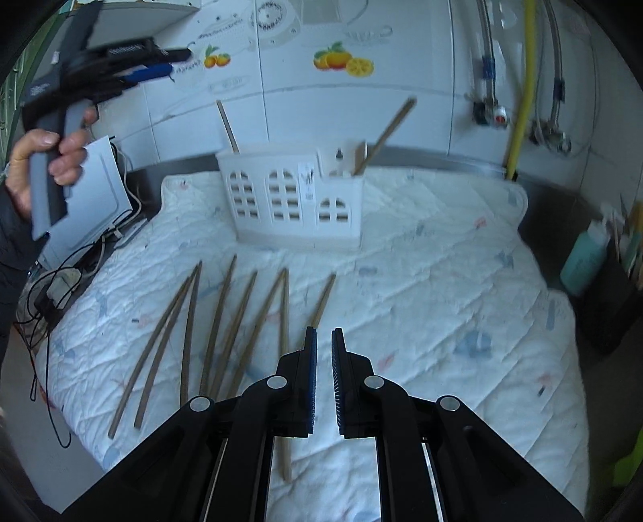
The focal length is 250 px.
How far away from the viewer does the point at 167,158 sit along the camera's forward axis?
0.49 metres

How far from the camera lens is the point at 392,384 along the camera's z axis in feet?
0.25

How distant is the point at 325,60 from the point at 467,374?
0.48 metres

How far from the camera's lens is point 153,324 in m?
0.25

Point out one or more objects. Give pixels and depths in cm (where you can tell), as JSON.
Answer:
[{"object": "white quilted cloth", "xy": [422, 281], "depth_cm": 28.5}, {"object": "white appliance", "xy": [93, 201]}, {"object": "wooden handle", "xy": [390, 129]}, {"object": "teal bottle", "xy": [583, 261]}]

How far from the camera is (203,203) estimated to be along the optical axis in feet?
1.61

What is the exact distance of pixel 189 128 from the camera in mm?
426

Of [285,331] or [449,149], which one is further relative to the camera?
[449,149]

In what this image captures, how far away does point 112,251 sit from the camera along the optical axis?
15.39 inches

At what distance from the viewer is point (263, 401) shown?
0.07m

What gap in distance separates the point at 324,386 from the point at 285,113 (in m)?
0.43

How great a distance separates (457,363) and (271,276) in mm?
236

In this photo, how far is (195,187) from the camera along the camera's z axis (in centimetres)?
48.2

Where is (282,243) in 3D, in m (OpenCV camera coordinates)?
(-0.054, -0.042, 0.347)

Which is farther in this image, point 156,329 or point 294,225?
point 294,225

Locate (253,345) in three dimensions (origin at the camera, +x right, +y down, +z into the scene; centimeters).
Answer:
(-6.7, 7.1, 23.2)

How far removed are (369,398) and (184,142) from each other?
2.010ft

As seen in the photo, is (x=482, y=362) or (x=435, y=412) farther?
(x=482, y=362)
